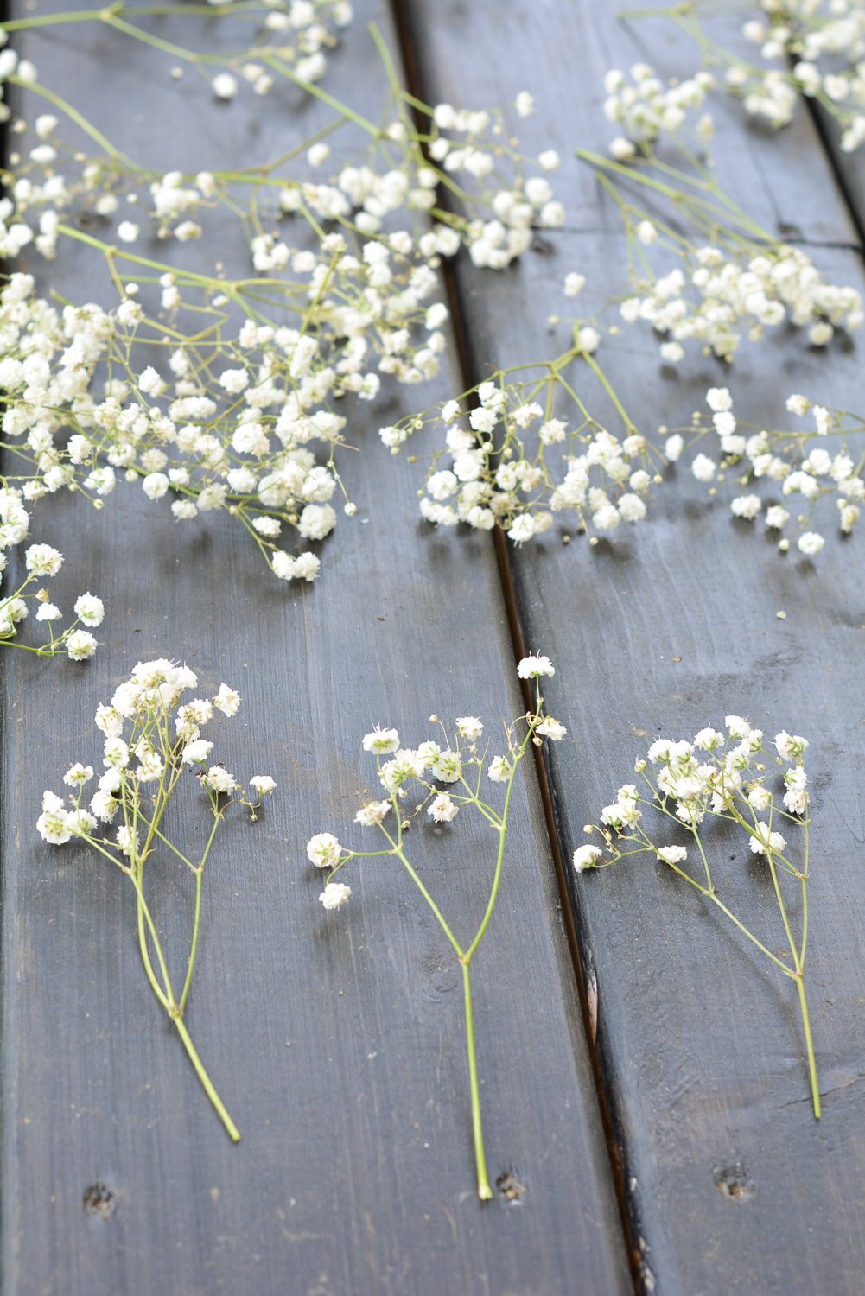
Input: Can you measure the green stem near (473, 1085) to the white flower cluster near (706, 824)?
Output: around 8.7 centimeters
Input: What distance separates the white flower cluster near (706, 824) from the camera?
Output: around 44.2 centimeters
Input: I want to know how far the green stem near (473, 1085) is from the camera.
Output: around 40.2 centimeters
Input: I'm wondering how far pixel (495, 577) is from the trimmed flower sprig near (444, 803).
Output: around 7.4 centimeters
Input: How distant is pixel (726, 510) from pixel (661, 835)?
Output: around 10.2 centimeters
Input: Tell me the distance from the viewpoint to pixel (411, 536).
Output: around 48.3 centimeters
Input: At what distance from the camera does the trimmed flower sprig near (444, 803) appear?
Output: around 43.2 centimeters
